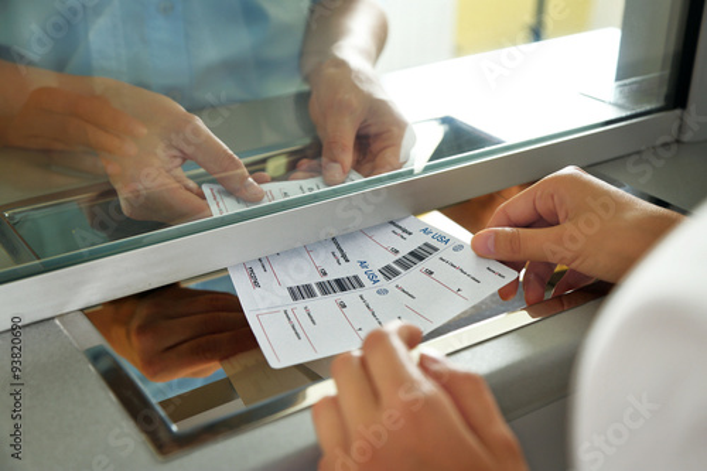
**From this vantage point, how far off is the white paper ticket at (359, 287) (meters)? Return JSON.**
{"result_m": 0.621}

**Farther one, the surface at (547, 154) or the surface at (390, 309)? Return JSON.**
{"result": "surface at (547, 154)"}

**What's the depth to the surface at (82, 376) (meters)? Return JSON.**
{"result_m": 0.559}

